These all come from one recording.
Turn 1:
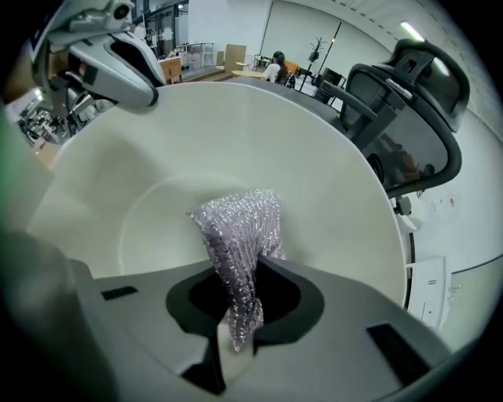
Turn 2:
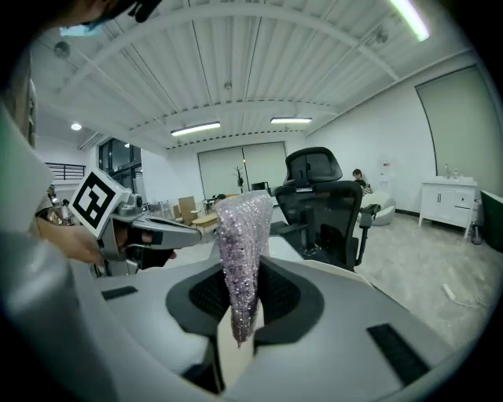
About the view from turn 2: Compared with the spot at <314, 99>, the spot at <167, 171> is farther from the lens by 1.61 m.
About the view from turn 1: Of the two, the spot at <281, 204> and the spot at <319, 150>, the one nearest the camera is the spot at <319, 150>.
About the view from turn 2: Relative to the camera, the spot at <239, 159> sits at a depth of 4.24 m.
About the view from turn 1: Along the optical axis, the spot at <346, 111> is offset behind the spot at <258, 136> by 0.25 m.
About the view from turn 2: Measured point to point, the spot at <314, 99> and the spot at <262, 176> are 2.96 m apart.
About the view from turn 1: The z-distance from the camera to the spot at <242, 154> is 0.12 m.
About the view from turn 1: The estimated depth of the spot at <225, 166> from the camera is 0.13 m.
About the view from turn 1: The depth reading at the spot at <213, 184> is 0.13 m.
